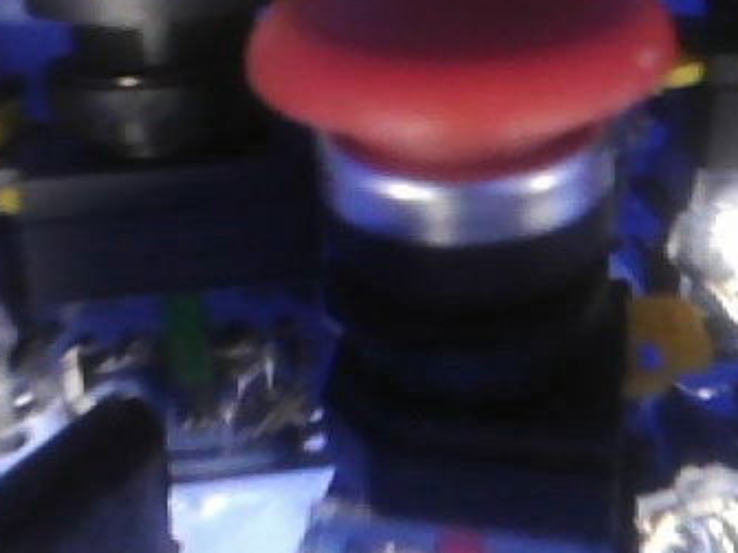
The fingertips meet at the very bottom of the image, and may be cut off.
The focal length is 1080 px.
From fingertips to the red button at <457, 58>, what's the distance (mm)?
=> 56 millimetres
